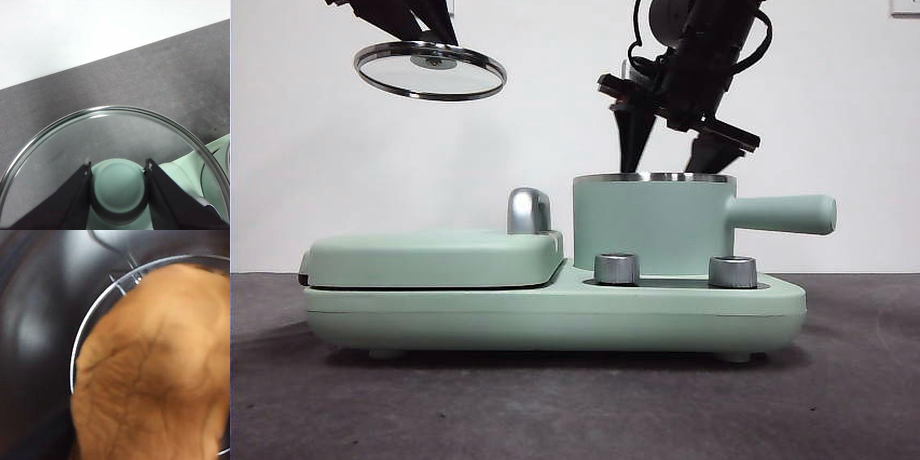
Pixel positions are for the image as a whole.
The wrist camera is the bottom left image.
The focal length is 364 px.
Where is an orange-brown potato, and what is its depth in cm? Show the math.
Location: (159, 397)
Opposite edges: (76, 370), (226, 422)
Size in the image = √((226 - 76)² + (422 - 370)²) = 159 px
Real size ≈ 4.4 cm
Depth = focal length × real size / size in the image = 364 × 4.4 / 159 = 10.1 cm
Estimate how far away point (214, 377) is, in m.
0.098
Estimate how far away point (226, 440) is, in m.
0.114
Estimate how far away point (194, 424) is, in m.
0.096
